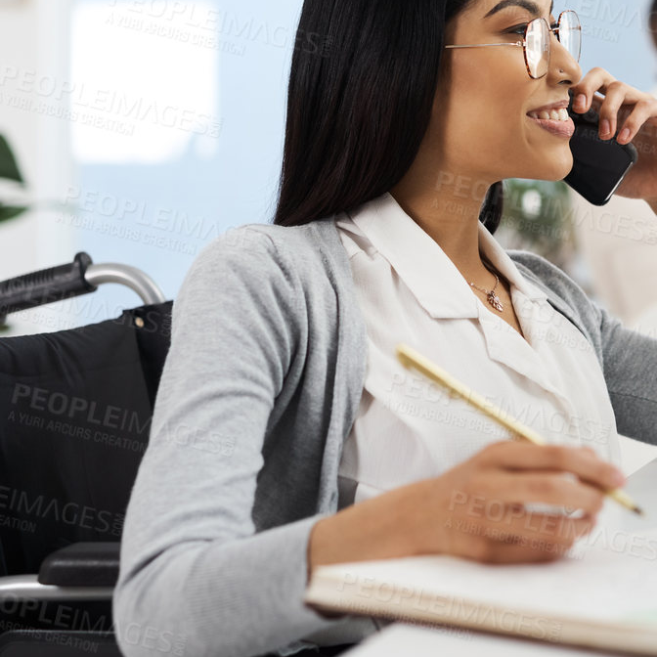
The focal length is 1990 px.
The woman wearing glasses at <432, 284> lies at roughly 5 ft from the camera.
